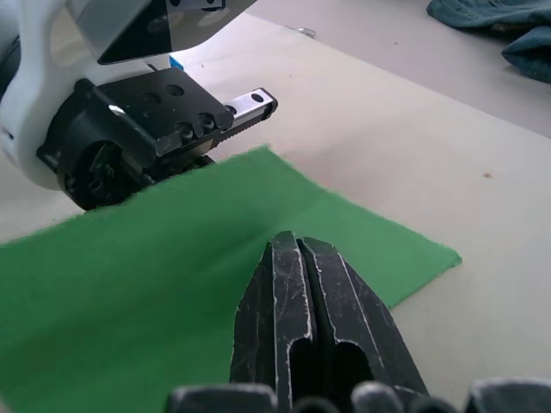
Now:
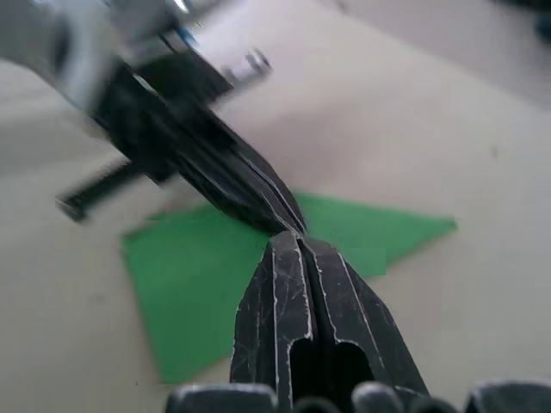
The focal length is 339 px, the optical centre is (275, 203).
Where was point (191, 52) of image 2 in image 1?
moved
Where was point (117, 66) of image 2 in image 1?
moved
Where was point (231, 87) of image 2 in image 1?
moved
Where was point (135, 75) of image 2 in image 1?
moved
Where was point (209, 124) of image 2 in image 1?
moved
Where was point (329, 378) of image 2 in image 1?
on the gripper
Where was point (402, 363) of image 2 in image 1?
on the gripper
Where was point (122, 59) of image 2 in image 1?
moved
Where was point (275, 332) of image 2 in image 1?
on the gripper
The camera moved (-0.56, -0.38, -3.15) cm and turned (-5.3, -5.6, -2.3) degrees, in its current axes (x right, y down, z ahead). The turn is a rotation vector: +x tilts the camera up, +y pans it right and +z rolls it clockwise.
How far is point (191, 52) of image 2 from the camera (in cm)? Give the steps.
Match in image 1: it moved, so can't triangulate
Estimated depth ≈ 15.1 cm
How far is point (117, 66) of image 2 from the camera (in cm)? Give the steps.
Match in image 1: it moved, so can't triangulate
Estimated depth ≈ 15.4 cm
